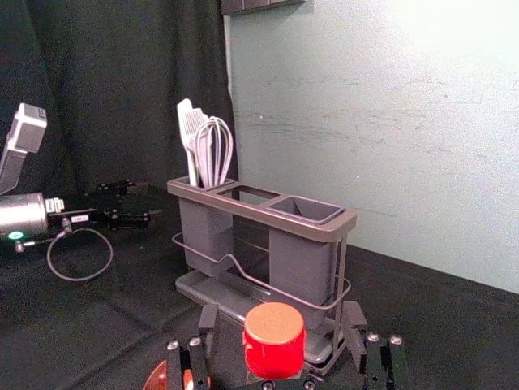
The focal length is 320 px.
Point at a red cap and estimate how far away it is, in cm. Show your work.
Position in the image: (275, 336)
Edges: (242, 341), (305, 341)
Size in pixels = 305 - 242 = 63 px
True size ≈ 2.9 cm
Distance = focal length * true size / size in pixels = 320 * 2.9 / 63 = 14.7 cm
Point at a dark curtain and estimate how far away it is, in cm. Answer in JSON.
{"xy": [122, 97], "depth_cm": 86.0}
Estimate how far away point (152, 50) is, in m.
0.864
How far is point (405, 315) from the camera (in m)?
0.402
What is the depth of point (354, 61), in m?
0.757
